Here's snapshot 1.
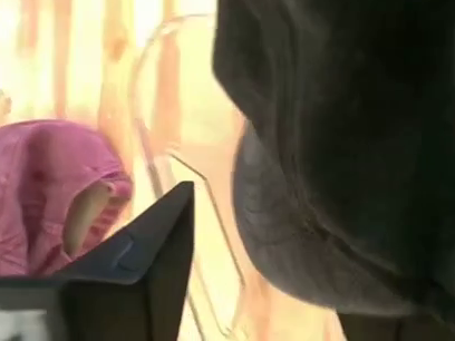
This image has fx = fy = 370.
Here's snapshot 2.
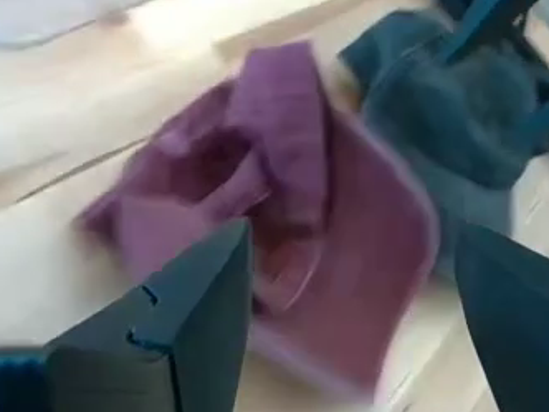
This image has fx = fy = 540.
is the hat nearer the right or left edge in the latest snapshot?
Right.
